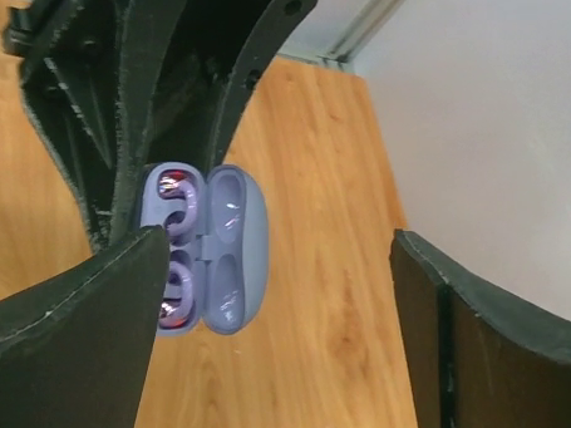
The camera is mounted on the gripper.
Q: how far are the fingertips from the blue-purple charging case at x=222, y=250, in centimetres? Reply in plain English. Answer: From the end effector fingertips to the blue-purple charging case at x=222, y=250 it is 4.9 centimetres.
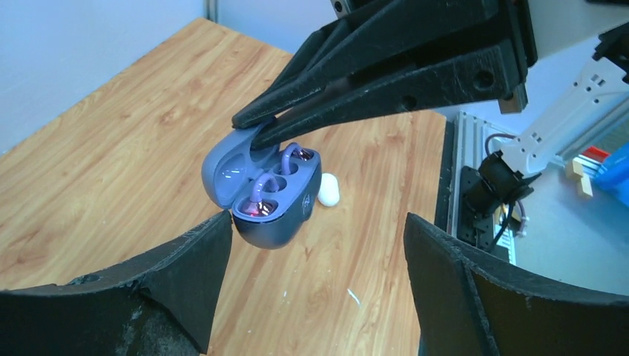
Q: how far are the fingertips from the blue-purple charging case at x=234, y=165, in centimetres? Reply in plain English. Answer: From the end effector fingertips to the blue-purple charging case at x=234, y=165 it is 4.6 centimetres.
